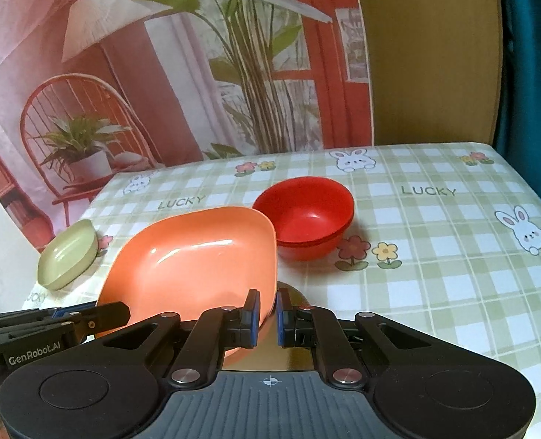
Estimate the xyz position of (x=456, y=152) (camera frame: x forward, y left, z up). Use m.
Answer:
(0.450, -0.373, 0.138)

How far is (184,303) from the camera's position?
0.635ft

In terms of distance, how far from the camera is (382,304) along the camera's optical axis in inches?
10.11

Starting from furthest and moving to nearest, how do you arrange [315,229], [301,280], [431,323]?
[315,229]
[301,280]
[431,323]

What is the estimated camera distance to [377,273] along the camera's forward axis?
0.287 metres

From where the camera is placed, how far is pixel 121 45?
1.375 ft

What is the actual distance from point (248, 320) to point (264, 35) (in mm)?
497

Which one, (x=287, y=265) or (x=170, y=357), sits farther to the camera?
(x=287, y=265)

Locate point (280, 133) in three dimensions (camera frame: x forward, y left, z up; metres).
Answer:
(0.577, -0.023, 0.186)

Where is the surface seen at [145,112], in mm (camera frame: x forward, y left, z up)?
(551, 282, 247)

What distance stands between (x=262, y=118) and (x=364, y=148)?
8.66 inches

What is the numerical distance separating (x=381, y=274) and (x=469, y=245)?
0.128 metres

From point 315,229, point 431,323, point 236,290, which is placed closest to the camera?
point 236,290

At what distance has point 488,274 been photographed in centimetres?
24.0

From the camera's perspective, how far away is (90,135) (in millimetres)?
585

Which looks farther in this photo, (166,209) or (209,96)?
(209,96)

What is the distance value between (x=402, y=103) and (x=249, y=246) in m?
0.466

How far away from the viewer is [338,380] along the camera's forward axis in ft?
0.171

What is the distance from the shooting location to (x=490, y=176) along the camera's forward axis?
368 millimetres

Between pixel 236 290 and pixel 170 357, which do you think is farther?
pixel 236 290

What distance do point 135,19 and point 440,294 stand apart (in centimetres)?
65.7

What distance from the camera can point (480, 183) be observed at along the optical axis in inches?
14.18

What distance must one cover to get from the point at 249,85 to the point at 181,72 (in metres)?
0.143
